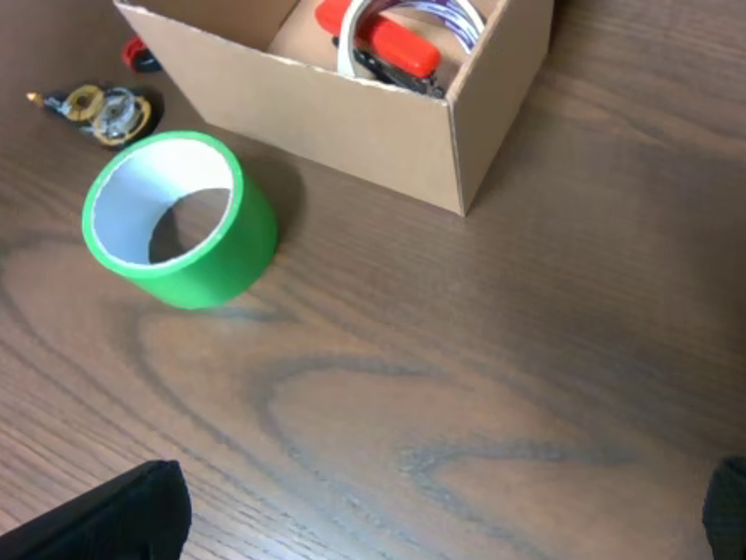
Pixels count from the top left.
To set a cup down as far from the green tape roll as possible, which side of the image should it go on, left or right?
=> right
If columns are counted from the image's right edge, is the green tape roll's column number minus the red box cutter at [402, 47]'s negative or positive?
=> positive
